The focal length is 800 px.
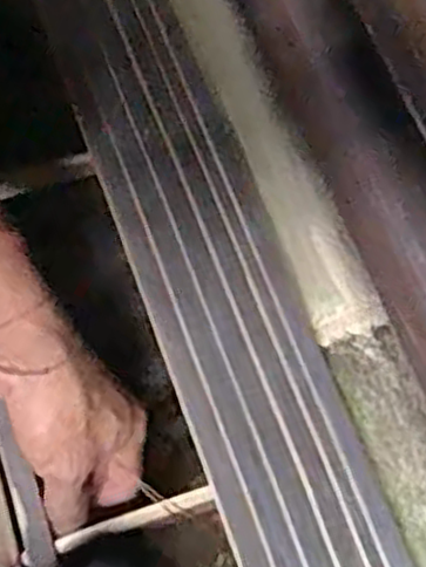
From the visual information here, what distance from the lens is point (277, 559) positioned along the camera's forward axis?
1.453 feet

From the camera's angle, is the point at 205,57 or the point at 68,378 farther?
the point at 205,57

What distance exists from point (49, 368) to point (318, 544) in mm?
170

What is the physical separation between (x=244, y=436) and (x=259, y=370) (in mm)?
37

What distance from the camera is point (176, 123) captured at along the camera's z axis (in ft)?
1.666

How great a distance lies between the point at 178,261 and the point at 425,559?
0.670 feet

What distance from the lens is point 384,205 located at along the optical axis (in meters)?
0.370

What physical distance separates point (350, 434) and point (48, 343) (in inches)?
7.05

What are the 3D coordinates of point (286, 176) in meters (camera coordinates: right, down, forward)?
(0.046, -0.067, 0.497)

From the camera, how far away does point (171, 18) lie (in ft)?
1.748

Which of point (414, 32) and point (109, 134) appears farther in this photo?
point (109, 134)

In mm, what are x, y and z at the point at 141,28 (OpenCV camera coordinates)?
(-49, -175, 531)

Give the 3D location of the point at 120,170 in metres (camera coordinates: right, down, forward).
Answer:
(-0.059, -0.072, 0.501)

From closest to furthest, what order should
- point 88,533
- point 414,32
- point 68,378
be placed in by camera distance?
1. point 414,32
2. point 68,378
3. point 88,533

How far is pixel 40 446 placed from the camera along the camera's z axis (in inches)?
16.27

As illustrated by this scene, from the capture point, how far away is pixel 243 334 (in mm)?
472

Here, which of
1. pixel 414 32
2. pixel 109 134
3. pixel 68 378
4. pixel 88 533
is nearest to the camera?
pixel 414 32

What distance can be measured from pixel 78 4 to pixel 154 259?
196 mm

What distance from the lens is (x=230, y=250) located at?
1.587ft

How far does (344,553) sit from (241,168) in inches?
8.73

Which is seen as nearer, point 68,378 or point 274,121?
point 68,378

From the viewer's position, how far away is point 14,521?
44.2 cm

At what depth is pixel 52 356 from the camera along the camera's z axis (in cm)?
39.4
